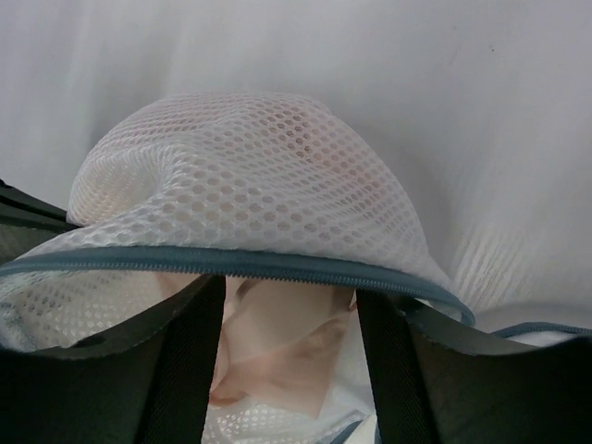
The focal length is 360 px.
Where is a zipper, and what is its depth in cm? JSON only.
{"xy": [167, 259], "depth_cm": 8.4}
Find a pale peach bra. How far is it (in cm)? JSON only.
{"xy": [284, 328], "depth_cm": 15.3}
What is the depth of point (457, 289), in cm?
18.1
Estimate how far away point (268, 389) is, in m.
0.159
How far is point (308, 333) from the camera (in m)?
0.153
